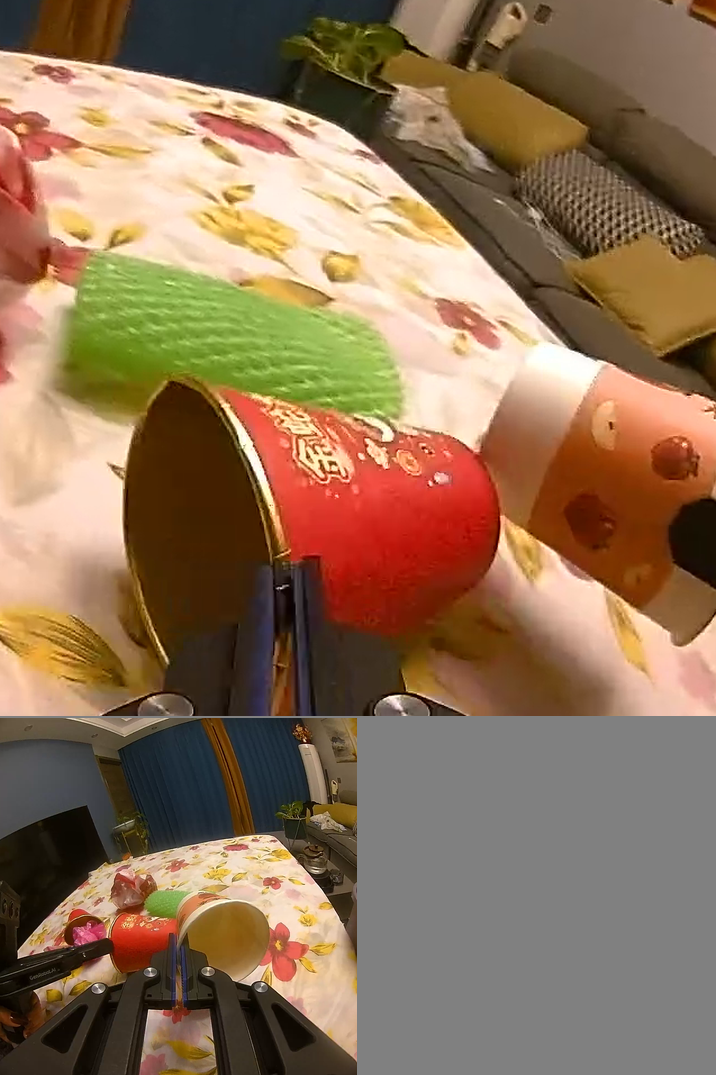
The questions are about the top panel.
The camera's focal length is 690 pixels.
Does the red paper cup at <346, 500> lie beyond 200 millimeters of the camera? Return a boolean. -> false
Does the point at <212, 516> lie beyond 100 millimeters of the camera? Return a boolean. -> true
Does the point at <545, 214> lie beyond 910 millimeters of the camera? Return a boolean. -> true
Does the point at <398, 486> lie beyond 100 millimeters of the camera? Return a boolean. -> true
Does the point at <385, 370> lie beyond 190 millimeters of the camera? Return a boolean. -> true
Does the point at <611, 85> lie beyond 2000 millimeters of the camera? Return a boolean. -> true
